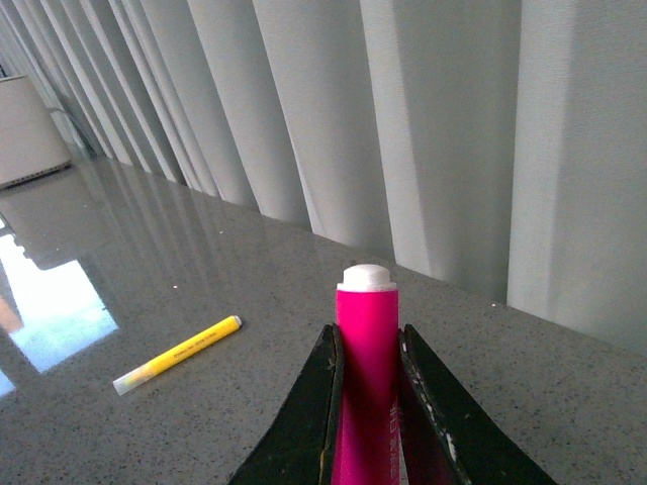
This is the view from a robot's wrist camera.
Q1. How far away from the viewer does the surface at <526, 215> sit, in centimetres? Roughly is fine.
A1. 33 centimetres.

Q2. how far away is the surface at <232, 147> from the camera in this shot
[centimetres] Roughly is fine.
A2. 68 centimetres.

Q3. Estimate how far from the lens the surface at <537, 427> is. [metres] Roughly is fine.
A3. 0.28 metres.

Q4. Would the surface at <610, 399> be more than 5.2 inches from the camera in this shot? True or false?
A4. True.

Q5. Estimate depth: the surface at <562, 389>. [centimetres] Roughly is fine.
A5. 30 centimetres.

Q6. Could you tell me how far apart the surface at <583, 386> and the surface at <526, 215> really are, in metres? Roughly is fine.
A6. 0.14 metres.

